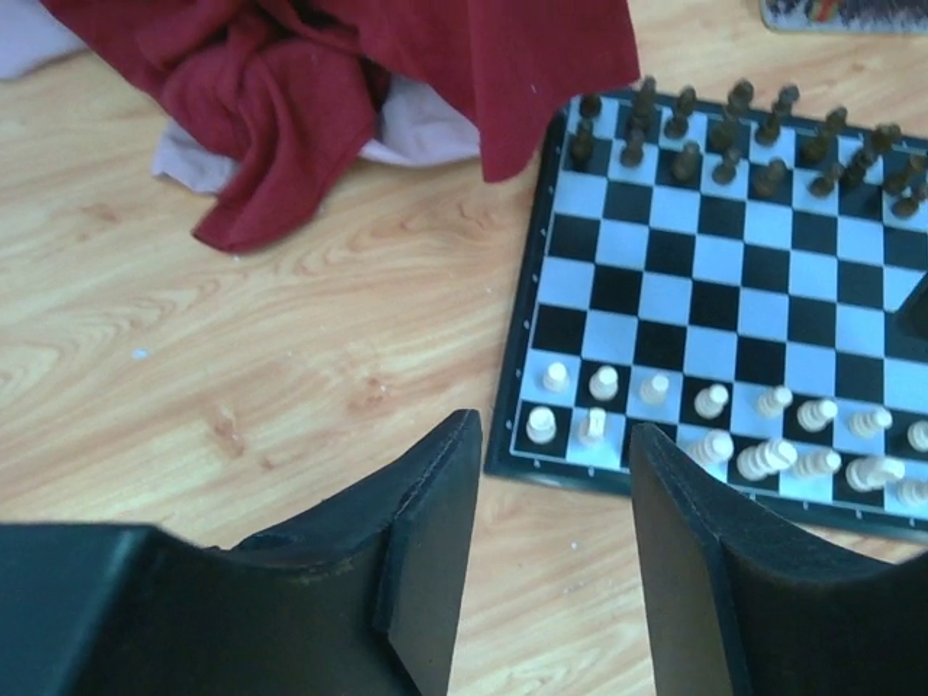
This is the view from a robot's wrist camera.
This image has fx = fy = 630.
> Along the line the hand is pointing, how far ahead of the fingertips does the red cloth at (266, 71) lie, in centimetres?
25.8 centimetres more.
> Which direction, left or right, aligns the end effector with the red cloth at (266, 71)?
Left, that's it.
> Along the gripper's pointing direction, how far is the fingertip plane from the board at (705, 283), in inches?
About 8.4 inches.
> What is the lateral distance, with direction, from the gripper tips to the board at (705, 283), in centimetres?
About 9.2 centimetres to the right, I think.
